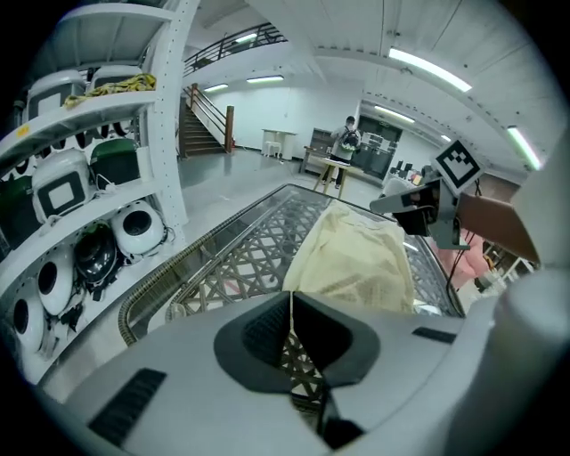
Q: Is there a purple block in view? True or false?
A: False.
Q: Tell me the distance from the viewpoint to the lattice-patterned worktop at column 232, row 258.
A: About 8.6 in.
